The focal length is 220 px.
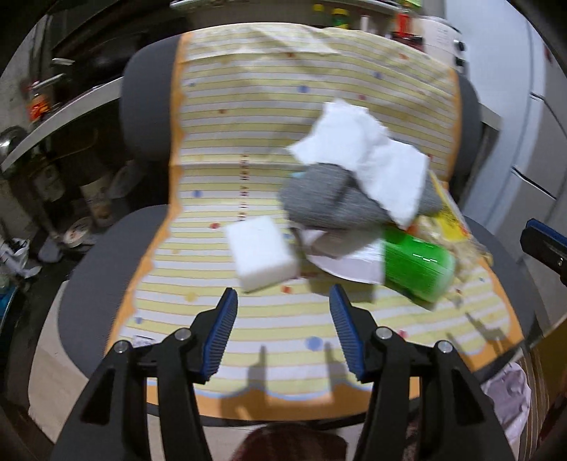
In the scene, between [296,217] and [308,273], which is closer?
[296,217]

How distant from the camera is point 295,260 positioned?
238mm

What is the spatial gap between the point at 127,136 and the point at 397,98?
1.696 ft

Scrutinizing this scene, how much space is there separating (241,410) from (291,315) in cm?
11.0

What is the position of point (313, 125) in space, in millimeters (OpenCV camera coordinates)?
(49, -185, 318)

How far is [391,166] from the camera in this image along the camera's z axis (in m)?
0.230

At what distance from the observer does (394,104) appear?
0.295 metres

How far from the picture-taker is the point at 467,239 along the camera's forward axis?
8.52 inches

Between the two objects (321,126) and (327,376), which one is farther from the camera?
(321,126)

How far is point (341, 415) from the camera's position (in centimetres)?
14.1

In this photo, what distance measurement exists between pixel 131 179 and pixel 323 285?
0.843m

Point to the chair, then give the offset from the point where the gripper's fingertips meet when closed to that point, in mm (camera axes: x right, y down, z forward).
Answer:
(106, 255), offset (-285, -9, 136)

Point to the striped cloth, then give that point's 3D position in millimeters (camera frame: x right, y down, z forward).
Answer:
[247, 106], at (-58, -220, 310)

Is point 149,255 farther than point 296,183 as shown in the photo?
Yes

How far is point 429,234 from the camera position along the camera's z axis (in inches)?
8.61

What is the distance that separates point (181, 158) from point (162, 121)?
0.086 m

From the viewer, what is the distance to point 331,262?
0.684 ft

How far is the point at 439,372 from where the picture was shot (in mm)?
51

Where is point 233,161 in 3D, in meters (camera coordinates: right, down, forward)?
(-0.085, -0.134, 0.352)
